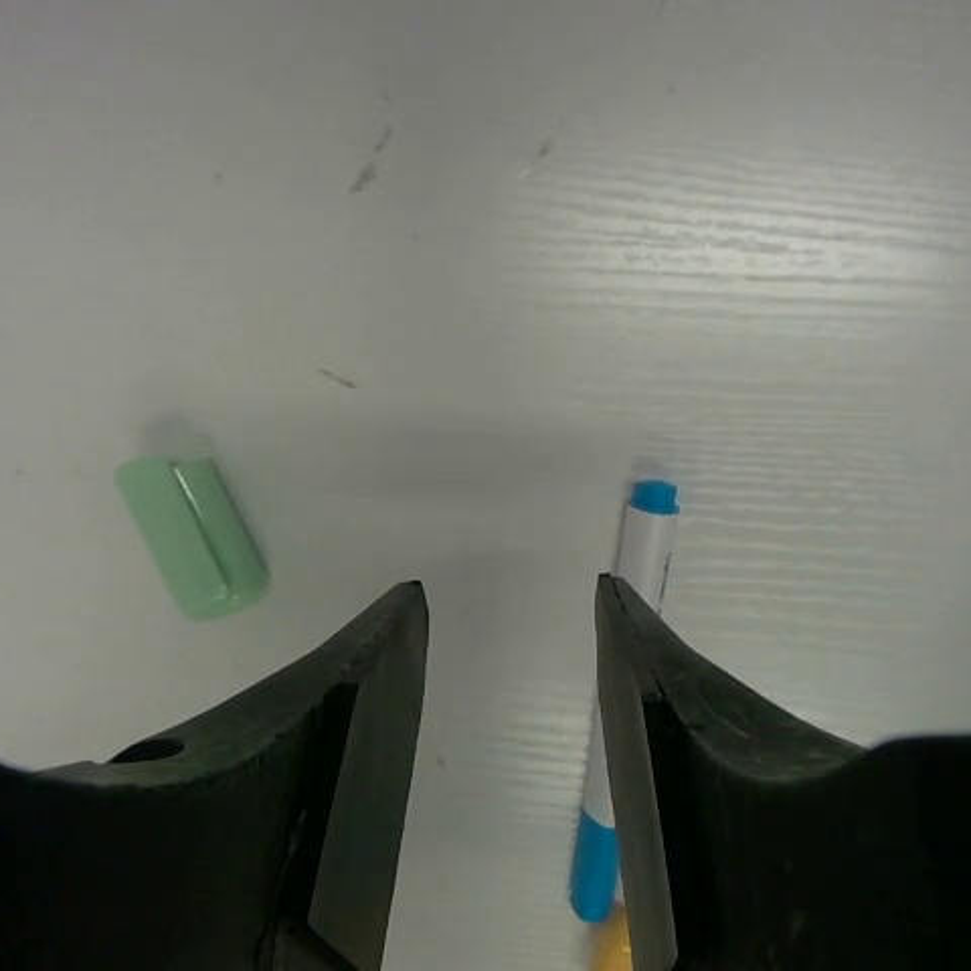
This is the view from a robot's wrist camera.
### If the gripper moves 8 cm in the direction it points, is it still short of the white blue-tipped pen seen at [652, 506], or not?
No

